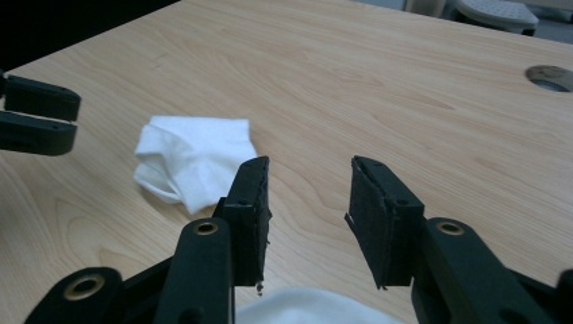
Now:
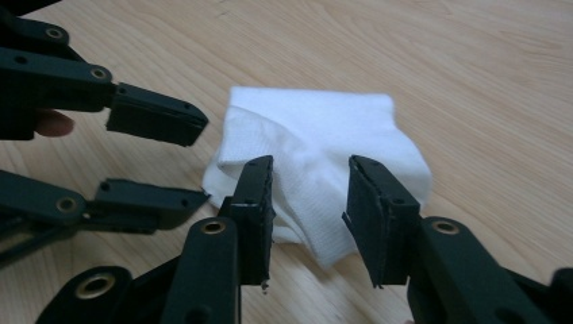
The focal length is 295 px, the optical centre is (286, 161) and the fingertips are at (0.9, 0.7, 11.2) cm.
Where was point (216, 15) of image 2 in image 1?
[153, 68]
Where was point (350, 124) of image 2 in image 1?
[222, 137]
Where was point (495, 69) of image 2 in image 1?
[323, 91]
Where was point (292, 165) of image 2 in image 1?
[178, 158]
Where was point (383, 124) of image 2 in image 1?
[241, 137]
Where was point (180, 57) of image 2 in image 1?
[126, 97]
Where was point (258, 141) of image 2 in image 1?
[159, 143]
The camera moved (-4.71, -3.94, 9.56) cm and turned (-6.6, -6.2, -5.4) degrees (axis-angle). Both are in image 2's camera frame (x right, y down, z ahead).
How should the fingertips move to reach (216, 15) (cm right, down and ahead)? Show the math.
Same point in image 1: (153, 68)
Lens distortion: small
Corrected for the turn = (153, 68) rotated by (6.6, 6.2, 5.4) degrees = (195, 23)
Parallax in x = 195 - 216 = -21 px
Pixels from centre = 195 - 286 = -91 px
Depth = (focal length × move right - pixels from centre × move ahead) / parallax = (295 × (-4.71) - (-91) × 9.56) / (-21) = (-1389.45 - (-869.96)) / (-21) = -519.49 / (-21) = 24.7 cm
Right of the camera = (x - centre x) × depth / focal length = (216 - 286) × 24.7 / 295 = -5.9 cm
Down from the camera = (y - centre y) × depth / focal length = (15 - 161) × 24.7 / 295 = -12.2 cm
Offset = (right, down, depth) - fingertips = (-5.9, -12.2, 24.7) - (0.9, 0.7, 11.2) = (-6.8, -12.9, 13.5) cm
Between the fingers? no
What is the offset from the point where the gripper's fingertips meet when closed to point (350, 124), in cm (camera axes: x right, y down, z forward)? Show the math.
Same point in image 1: (222, 137)
Lens distortion: small
Corrected for the turn = (222, 137) rotated by (6.6, 6.2, 5.4) degrees = (258, 99)
Parallax in x = 258 - 350 = -92 px
Pixels from centre = 258 - 286 = -28 px
Depth = (focal length × move right - pixels from centre × move ahead) / parallax = (295 × (-4.71) - (-28) × 9.56) / (-92) = (-1389.45 - (-267.68)) / (-92) = -1121.77 / (-92) = 12.2 cm
Right of the camera = (x - centre x) × depth / focal length = (350 - 286) × 12.2 / 295 = 2.6 cm
Down from the camera = (y - centre y) × depth / focal length = (124 - 161) × 12.2 / 295 = -1.5 cm
Offset = (right, down, depth) - fingertips = (2.6, -1.5, 12.2) - (0.9, 0.7, 11.2) = (1.7, -2.2, 1.0) cm
Between the fingers? no
